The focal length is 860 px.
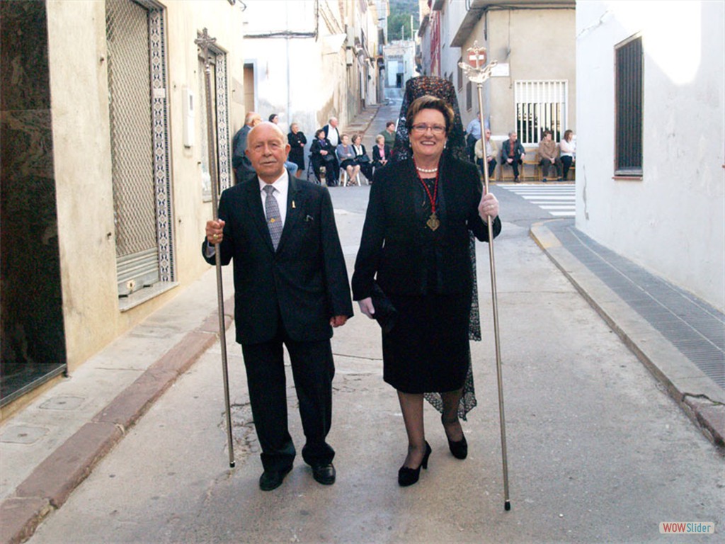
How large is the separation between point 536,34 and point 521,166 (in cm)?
362

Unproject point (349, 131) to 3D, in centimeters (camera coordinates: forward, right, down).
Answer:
(3391, -52, -556)

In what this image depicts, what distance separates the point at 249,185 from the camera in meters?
4.27

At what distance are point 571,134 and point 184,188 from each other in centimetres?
1567

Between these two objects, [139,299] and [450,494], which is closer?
[450,494]

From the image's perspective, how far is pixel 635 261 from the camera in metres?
9.85

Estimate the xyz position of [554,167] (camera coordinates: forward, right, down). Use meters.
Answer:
(23.84, 5.35, -2.91)

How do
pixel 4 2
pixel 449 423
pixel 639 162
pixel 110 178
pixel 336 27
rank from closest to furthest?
pixel 449 423, pixel 4 2, pixel 110 178, pixel 639 162, pixel 336 27

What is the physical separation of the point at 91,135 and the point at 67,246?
99 cm

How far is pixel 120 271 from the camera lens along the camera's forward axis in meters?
7.76

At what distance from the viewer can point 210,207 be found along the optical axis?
10.6 meters

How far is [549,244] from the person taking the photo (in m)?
11.6

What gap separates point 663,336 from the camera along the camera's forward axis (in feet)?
21.9

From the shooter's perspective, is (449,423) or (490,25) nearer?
(449,423)

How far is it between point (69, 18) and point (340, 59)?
26.3 m

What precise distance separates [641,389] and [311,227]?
284 cm

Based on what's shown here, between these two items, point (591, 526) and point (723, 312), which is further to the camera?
point (723, 312)

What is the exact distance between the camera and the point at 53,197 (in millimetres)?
5828

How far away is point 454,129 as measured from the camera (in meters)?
4.30

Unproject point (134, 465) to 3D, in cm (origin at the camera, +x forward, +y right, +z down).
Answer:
(468, -124, 105)

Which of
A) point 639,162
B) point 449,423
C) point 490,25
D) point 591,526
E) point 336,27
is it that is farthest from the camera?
point 336,27

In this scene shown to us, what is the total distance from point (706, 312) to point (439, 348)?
13.2 feet

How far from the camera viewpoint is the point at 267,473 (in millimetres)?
4324
